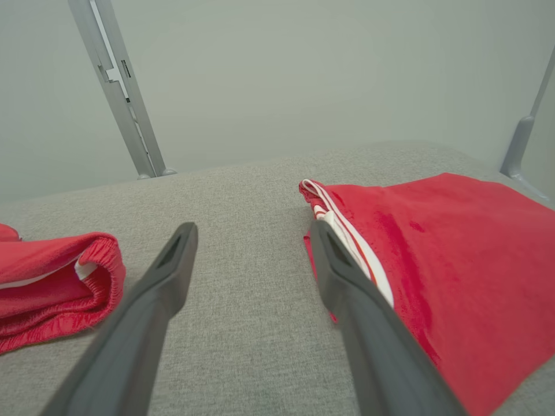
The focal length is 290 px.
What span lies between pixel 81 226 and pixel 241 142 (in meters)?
0.473

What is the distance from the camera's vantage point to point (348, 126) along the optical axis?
2.416 ft

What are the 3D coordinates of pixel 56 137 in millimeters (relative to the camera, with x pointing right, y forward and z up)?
(-531, 622, 170)

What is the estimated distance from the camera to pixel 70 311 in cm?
19.2

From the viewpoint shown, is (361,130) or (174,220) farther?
(361,130)

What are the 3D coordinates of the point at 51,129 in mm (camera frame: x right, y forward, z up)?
(-536, 609, 187)

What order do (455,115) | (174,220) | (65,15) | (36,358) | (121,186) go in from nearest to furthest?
(36,358) → (174,220) → (121,186) → (65,15) → (455,115)

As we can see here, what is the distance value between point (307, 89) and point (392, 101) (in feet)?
0.706

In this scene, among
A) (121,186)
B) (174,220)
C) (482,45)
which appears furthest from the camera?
(482,45)

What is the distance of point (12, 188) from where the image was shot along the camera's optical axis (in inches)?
26.13

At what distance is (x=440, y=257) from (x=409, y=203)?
2.44 inches

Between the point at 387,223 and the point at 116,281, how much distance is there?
0.210m

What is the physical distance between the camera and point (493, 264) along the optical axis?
20.3 cm

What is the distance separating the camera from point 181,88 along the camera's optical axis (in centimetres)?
62.2

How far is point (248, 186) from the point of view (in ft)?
1.167

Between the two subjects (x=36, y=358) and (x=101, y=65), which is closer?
(x=36, y=358)

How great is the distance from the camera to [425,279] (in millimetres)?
193

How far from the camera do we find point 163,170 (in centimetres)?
72.6

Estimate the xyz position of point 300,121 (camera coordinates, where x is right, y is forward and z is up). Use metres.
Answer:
(0.057, 0.710, 0.213)

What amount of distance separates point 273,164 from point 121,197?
21.7 centimetres

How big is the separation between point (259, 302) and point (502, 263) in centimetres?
16.6

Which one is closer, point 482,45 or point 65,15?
point 65,15

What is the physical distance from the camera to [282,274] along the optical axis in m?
0.230
